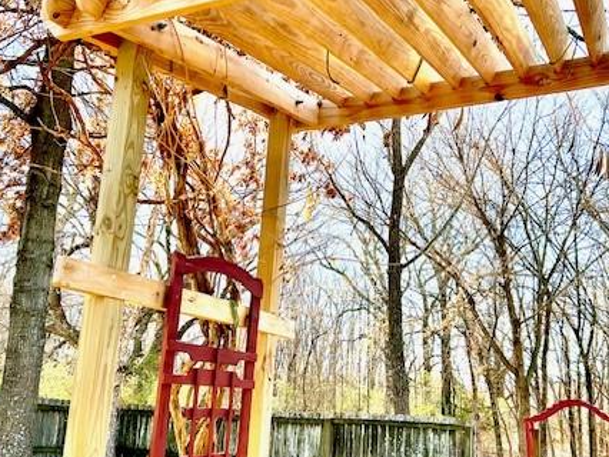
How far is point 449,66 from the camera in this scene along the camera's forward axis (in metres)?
2.06

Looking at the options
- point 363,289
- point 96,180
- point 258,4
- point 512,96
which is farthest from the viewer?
point 363,289

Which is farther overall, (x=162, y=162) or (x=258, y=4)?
(x=162, y=162)

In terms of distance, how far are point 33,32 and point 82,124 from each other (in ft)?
7.93

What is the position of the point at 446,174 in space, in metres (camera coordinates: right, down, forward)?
(1.77, -0.67, 8.09)

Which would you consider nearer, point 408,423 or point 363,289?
point 408,423

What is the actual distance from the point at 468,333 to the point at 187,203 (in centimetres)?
650

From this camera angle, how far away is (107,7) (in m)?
1.72

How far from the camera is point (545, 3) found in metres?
1.70

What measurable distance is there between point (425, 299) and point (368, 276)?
2.77 ft

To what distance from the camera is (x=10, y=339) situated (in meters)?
4.57

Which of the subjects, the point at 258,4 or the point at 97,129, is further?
the point at 97,129

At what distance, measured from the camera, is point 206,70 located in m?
2.10

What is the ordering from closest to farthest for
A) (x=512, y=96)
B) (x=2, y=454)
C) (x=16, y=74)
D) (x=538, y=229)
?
1. (x=512, y=96)
2. (x=2, y=454)
3. (x=16, y=74)
4. (x=538, y=229)

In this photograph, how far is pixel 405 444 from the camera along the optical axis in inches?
241

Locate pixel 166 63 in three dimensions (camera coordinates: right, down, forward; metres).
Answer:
(-0.44, -0.53, 2.06)

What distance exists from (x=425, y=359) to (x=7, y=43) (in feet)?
21.4

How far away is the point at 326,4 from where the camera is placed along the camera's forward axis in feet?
5.50

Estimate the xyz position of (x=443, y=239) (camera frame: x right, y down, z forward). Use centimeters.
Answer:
(178, 14, 832)

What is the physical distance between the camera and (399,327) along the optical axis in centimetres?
728

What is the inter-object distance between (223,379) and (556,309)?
661 centimetres

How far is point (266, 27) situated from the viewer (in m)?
1.89

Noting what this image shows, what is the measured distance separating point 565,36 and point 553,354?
267 inches
